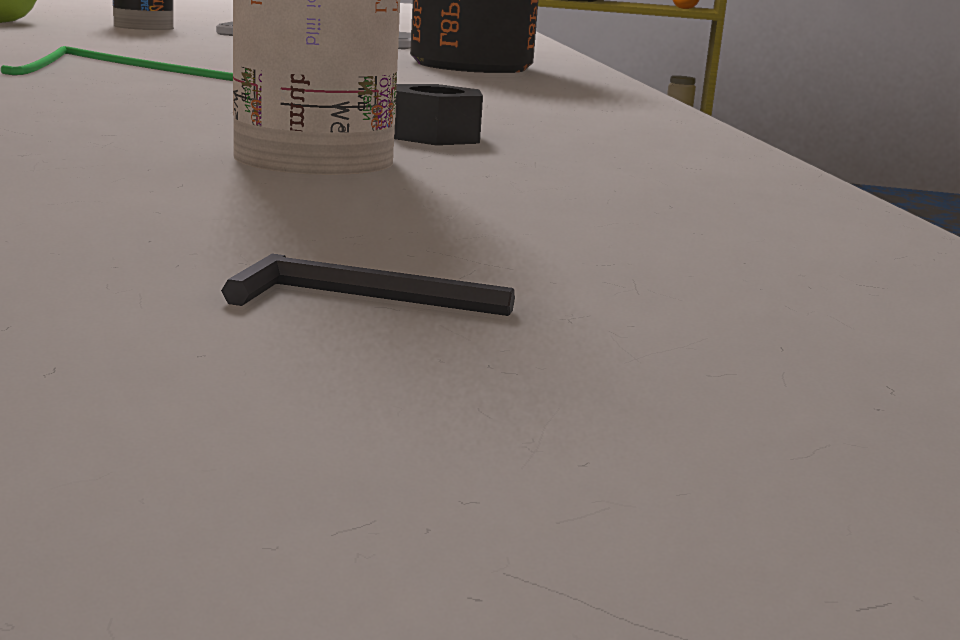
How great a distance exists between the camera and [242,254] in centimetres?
28.5

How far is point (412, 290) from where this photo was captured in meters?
0.254

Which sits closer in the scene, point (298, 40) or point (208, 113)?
point (298, 40)

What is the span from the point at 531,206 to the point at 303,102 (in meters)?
0.088

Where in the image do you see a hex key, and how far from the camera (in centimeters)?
[366,285], 25.6 centimeters

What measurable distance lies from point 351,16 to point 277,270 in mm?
147

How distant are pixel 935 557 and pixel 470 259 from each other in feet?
0.527

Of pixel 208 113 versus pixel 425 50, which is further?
pixel 425 50

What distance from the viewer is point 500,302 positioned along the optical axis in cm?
24.9

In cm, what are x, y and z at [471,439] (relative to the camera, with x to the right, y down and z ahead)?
(-0.1, 2.0, 18.7)

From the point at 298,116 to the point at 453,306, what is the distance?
155 mm

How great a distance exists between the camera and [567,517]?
0.535 ft

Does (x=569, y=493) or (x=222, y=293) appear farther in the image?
(x=222, y=293)

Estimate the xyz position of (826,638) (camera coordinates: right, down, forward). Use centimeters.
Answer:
(4.3, 4.0, 13.8)

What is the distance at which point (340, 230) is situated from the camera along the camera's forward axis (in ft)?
1.035

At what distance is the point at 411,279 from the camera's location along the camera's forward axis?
0.254 meters

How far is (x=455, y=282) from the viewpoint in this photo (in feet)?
0.832

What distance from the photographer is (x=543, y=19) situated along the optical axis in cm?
396.7
